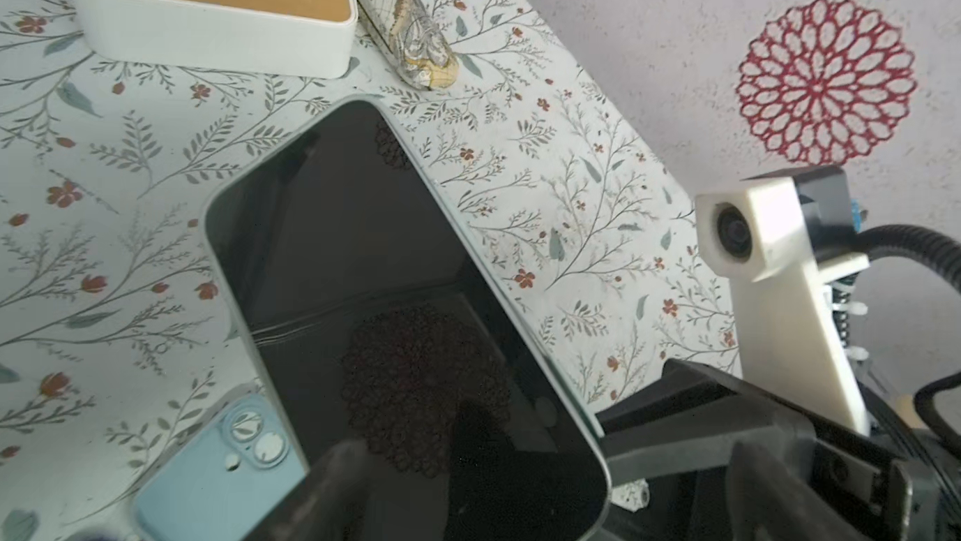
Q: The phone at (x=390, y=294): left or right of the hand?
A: The answer is left.
